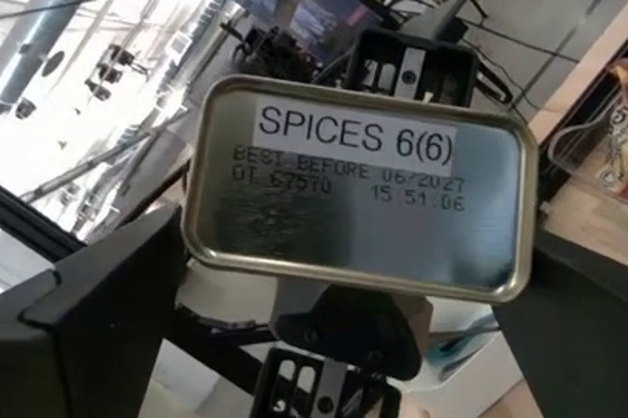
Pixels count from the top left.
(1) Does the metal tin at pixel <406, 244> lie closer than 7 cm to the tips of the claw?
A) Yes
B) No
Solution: A
